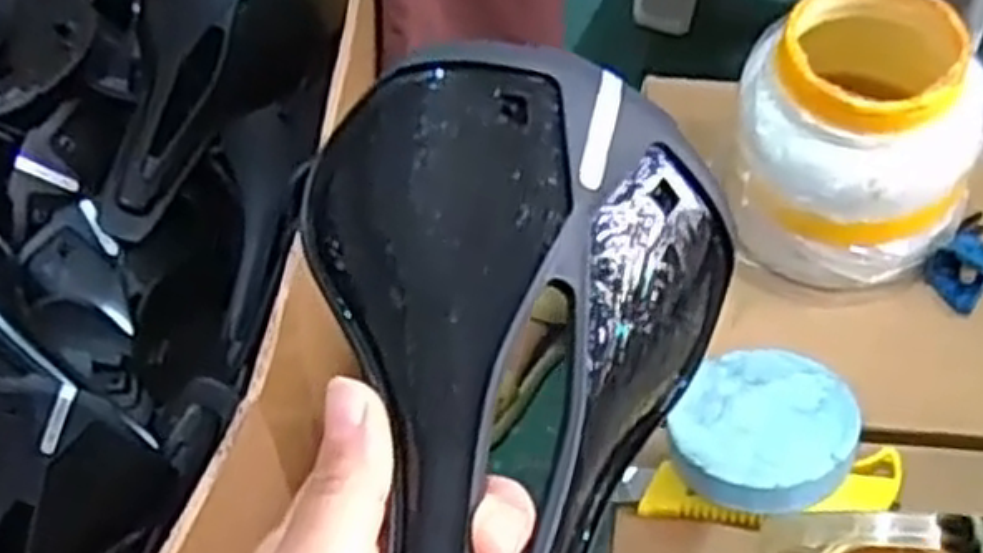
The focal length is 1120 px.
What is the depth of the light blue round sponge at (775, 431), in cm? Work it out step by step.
Endpoints: (664, 431), (861, 431)
Physical size: about 10.2 cm
Size in the image = 861 - 664 = 197 px
Depth = focal length * physical size / size in the image = 1120 * 10.2 / 197 = 58.0 cm
